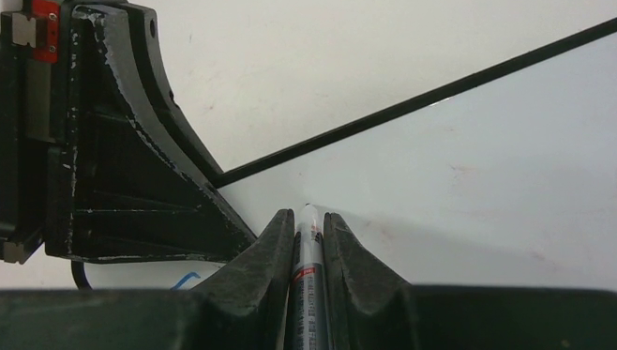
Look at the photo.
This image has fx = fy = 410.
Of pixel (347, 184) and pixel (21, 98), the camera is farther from pixel (347, 184).
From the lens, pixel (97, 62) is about 6 inches away.
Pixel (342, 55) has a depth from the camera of 19 inches.
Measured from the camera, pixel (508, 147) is 7 inches away.
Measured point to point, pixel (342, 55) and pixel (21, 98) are 15 inches apart.
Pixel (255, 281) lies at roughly 3 inches from the camera.
